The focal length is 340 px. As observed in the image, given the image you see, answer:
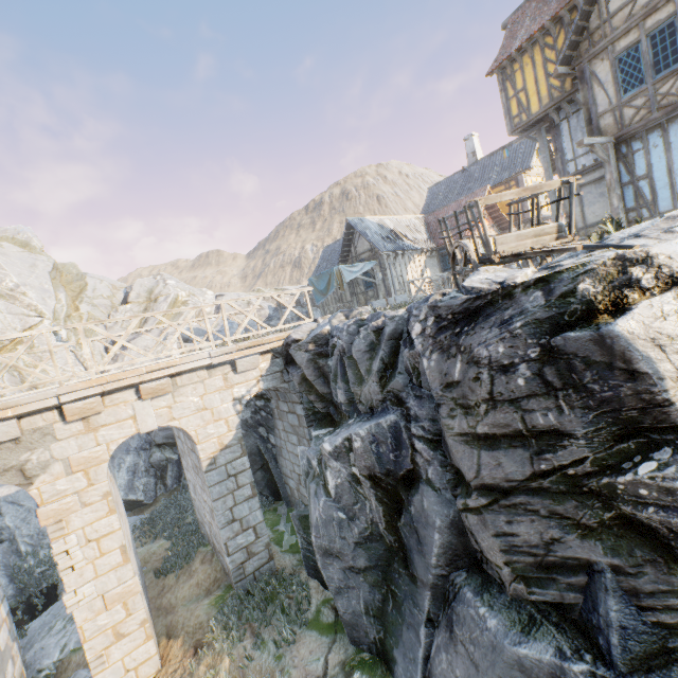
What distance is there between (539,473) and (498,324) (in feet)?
6.13

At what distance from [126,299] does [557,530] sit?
1258 inches

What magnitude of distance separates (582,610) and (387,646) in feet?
13.2

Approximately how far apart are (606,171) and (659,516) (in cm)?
1269

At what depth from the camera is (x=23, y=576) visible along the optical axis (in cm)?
1353

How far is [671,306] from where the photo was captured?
3.29 meters

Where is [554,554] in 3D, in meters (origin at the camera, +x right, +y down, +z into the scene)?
(2.68, 2.68, 4.21)

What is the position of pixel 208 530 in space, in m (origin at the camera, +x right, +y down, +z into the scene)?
(-4.00, 5.84, 10.36)

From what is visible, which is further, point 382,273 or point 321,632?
point 382,273

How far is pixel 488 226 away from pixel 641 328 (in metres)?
23.4

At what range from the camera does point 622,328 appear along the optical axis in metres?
3.34

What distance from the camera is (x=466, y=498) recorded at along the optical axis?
478 cm

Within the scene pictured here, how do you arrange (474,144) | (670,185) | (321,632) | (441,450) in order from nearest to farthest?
(441,450) < (321,632) < (670,185) < (474,144)

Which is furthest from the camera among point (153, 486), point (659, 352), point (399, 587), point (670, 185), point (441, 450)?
point (153, 486)

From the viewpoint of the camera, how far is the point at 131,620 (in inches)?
291

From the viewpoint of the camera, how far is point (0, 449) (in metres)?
6.42

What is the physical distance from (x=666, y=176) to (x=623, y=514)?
12.3 m

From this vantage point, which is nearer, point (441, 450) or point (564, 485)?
point (564, 485)

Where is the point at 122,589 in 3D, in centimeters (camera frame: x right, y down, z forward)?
(-465, 538, 728)

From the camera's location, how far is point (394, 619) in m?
6.29

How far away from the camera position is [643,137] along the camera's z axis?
36.0 feet

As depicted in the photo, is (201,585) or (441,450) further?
(201,585)

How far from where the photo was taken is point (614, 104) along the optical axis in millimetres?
11312
